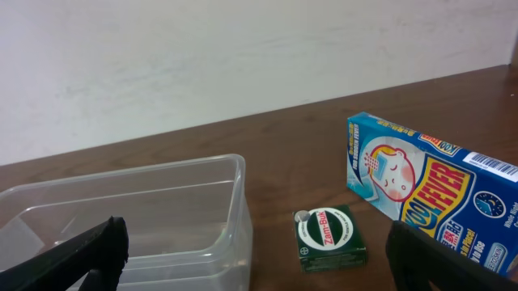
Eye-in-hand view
Q: Please estimate how far the round label at (326, 229) lies ahead of the gripper tips along its pointing axis. Answer in cm. Roughly is fine. Just the number.
A: 14
Q: how far to the blue box at (443, 188) from the fingertips
Answer in cm. Roughly is fine. Just the number.
A: 21
Q: In the left-right direction, how far is the round label at (326, 229) from the fingers? Answer in cm. Roughly is fine. Just the number. Positive means right.
A: 7
